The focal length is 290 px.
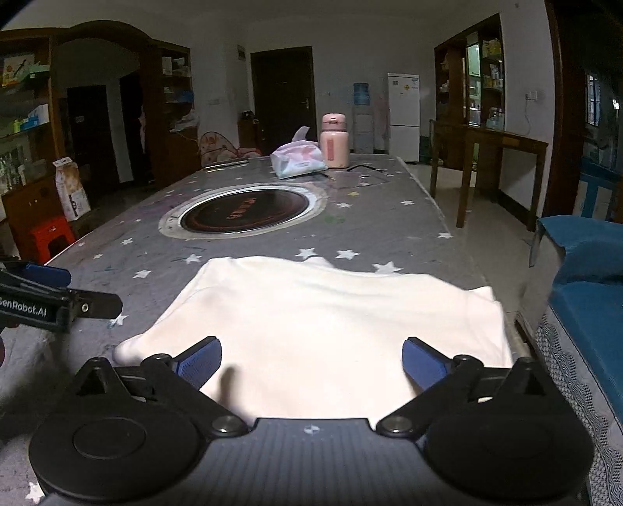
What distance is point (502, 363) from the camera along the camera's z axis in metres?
0.14

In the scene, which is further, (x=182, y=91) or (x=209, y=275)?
(x=182, y=91)

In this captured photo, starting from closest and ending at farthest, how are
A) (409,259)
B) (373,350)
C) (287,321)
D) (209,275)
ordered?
(373,350) → (287,321) → (209,275) → (409,259)

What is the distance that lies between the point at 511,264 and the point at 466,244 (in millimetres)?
358

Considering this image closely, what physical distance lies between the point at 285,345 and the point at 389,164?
2.415 ft

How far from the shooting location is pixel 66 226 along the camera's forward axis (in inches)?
57.15

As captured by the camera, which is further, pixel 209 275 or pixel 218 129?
pixel 218 129

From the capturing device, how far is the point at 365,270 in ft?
0.97

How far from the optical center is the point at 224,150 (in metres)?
3.74

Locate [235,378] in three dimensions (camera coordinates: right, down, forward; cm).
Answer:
(-4.5, 6.5, 15.9)

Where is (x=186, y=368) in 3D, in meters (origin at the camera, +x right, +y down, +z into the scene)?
(-0.045, 0.036, 0.094)

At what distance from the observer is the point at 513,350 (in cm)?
17.7

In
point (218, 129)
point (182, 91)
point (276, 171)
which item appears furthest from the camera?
point (218, 129)

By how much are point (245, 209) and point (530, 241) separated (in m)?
2.23

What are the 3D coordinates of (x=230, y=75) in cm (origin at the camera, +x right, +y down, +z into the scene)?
(-119.9, -287.6, 347.9)

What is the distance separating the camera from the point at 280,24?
3466mm

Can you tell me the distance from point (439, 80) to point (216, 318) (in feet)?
16.51

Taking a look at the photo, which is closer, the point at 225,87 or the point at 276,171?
the point at 276,171

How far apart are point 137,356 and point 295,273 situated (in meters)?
0.14

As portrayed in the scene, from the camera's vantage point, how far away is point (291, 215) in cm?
45.5

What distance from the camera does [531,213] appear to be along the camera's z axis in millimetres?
1884

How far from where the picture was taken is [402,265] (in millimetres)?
300

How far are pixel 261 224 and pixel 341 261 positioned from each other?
175 mm
